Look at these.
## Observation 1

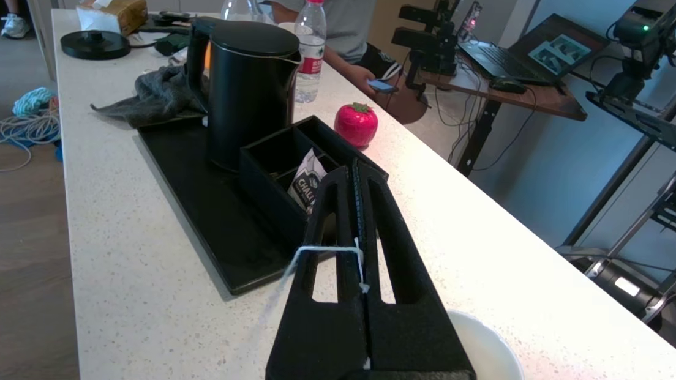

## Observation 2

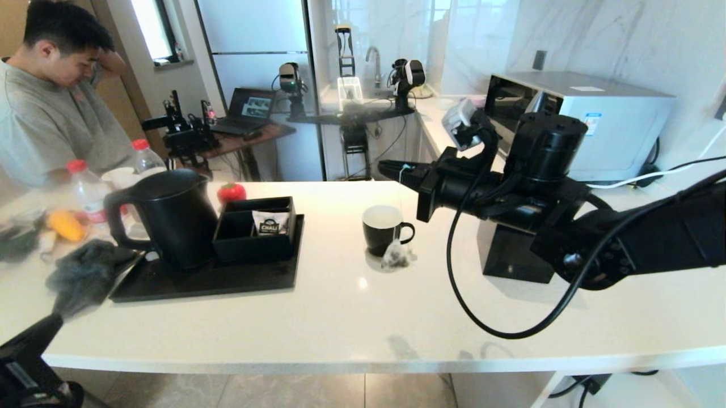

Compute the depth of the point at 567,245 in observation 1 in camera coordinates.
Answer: 1619 millimetres
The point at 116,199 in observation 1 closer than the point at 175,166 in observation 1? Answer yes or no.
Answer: Yes
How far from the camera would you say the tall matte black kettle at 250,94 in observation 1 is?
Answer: 520 millimetres
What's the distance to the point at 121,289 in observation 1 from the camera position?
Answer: 396 millimetres
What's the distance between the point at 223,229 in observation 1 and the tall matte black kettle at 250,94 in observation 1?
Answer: 180 millimetres
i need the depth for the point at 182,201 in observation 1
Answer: 509 millimetres
